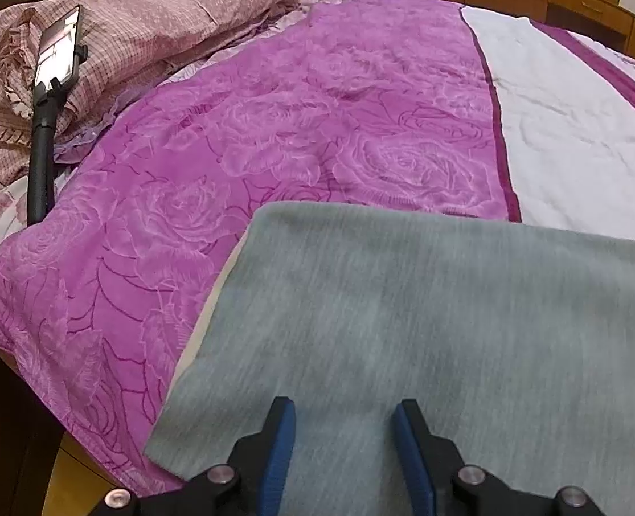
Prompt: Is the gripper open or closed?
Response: open

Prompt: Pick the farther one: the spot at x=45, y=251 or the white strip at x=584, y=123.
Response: The white strip at x=584, y=123.

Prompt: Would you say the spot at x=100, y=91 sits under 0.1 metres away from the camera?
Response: Nope.

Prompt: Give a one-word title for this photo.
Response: Bedding

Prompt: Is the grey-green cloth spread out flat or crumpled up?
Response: spread out flat

